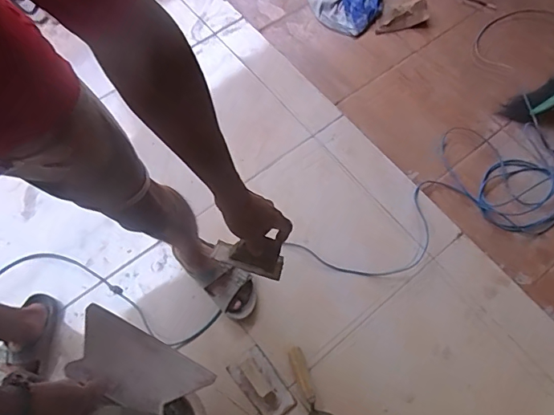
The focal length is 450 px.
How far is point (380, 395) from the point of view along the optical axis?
3.354ft

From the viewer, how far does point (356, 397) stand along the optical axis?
3.347 ft

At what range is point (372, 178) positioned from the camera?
4.113ft

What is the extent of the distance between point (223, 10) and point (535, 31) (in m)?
1.050

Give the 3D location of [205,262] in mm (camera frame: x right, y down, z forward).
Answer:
(-166, 131, 1075)

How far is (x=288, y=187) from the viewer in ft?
4.036

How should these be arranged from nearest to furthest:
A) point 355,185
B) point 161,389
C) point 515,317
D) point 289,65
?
1. point 161,389
2. point 515,317
3. point 355,185
4. point 289,65

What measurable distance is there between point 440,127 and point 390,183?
0.267 metres

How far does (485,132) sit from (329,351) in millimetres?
804

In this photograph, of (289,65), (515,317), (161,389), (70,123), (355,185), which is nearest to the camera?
(70,123)

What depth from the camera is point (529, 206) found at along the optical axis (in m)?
1.208

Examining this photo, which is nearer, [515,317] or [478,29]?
[515,317]

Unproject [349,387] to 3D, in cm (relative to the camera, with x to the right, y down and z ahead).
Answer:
(17.0, 41.9, 102.9)

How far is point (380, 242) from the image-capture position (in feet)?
3.843

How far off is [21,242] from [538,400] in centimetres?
130.9

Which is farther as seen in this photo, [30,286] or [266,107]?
[266,107]

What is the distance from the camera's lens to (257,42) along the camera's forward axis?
4.774ft

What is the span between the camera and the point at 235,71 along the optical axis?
139.3cm

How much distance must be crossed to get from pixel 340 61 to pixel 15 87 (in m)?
1.113

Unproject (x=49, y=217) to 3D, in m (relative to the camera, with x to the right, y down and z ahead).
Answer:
(-0.586, 0.028, 1.225)

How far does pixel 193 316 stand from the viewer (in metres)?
1.111

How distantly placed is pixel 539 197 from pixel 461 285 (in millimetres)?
378

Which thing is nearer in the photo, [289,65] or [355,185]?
[355,185]
